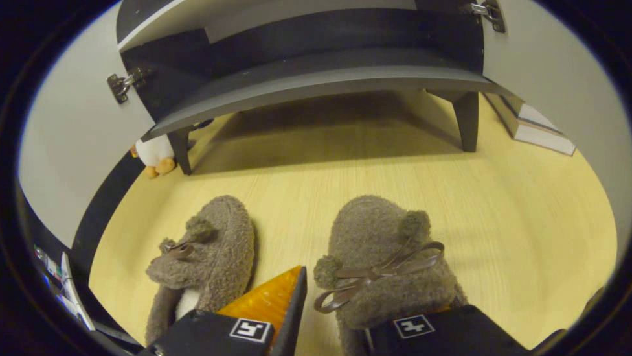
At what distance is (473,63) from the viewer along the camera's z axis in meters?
0.157

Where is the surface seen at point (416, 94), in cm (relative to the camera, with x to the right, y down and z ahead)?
(21.7, -20.9, 37.8)

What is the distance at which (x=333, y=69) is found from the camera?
0.679ft

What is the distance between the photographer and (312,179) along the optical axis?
0.255m

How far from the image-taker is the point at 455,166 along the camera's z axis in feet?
0.714

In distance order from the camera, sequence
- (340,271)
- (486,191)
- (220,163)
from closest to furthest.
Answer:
1. (340,271)
2. (486,191)
3. (220,163)

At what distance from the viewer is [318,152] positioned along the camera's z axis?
29.4cm

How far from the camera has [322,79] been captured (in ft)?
0.613

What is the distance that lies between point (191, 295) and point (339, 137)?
0.961ft

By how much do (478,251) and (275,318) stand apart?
0.182m

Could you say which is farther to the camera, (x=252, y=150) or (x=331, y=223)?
(x=252, y=150)

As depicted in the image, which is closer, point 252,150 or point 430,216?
point 430,216

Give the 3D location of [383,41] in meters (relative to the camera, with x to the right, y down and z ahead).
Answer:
(0.131, -0.318, 0.315)

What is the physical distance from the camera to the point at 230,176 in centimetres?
29.9

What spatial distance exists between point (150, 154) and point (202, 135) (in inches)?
5.87

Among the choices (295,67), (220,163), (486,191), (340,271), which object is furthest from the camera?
(220,163)

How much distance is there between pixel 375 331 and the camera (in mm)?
61

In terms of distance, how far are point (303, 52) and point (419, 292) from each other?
466 mm

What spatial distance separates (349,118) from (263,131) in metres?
0.163

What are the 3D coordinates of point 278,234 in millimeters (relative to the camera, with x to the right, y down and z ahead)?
(-39, 66, 205)

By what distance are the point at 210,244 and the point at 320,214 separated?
0.379 feet

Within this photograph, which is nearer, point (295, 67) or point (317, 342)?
point (317, 342)

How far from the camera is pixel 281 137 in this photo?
1.140 ft
